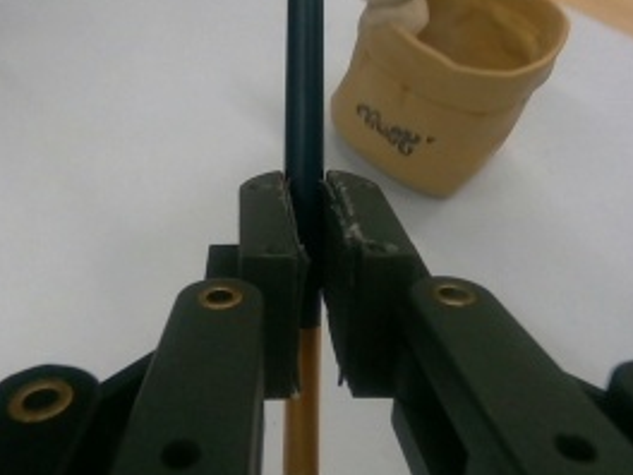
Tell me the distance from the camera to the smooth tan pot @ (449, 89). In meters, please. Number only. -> 0.199
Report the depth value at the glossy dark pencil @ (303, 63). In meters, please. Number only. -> 0.091
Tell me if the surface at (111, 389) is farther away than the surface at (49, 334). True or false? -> false
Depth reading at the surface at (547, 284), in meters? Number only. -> 0.235
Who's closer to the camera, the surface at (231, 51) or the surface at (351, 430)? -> surface at (351, 430)
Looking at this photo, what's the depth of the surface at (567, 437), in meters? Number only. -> 0.054
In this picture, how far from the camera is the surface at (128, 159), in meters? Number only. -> 0.253
